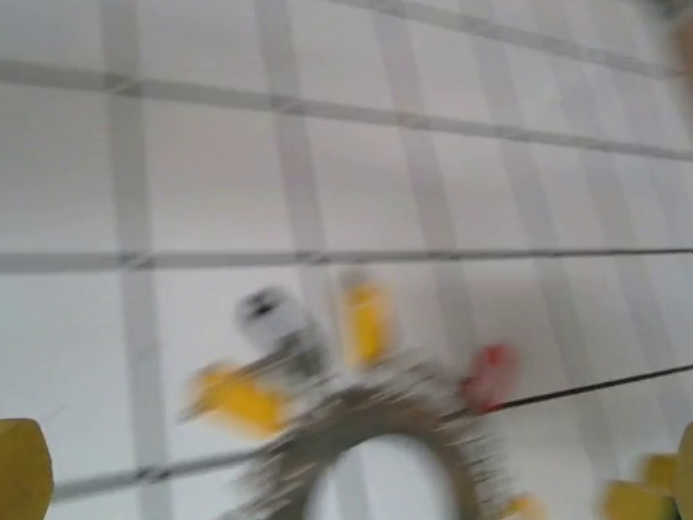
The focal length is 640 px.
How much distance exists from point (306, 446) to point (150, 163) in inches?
6.61

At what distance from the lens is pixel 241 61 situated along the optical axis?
383 millimetres

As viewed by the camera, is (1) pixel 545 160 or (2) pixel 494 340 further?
(1) pixel 545 160

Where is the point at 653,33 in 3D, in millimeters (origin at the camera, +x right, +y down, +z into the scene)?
(339, -250, 678)

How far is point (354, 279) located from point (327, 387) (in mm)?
66

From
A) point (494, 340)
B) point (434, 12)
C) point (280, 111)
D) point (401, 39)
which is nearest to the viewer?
point (280, 111)

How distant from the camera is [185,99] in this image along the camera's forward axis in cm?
35.6

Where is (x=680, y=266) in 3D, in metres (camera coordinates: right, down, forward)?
(0.297, 0.006, 0.560)

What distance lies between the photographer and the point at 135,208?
32.2 centimetres

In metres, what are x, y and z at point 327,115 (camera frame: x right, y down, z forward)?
(-0.012, -0.093, 0.405)

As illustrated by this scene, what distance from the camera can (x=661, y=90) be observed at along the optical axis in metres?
0.647

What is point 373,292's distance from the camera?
38.2cm

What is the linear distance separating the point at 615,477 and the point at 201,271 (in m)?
0.312

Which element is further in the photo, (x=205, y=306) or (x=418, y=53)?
(x=418, y=53)

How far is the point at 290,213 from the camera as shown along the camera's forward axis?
36.9 centimetres

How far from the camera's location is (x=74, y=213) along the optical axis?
1.005ft

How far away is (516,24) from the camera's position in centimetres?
54.7

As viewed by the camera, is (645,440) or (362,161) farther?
(645,440)

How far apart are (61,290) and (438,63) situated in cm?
31.8

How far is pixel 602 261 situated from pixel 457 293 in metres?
0.160

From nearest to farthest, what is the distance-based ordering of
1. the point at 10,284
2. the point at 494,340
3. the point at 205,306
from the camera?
the point at 10,284 < the point at 205,306 < the point at 494,340

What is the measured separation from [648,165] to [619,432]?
0.866 ft

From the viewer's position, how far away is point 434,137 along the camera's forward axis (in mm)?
450
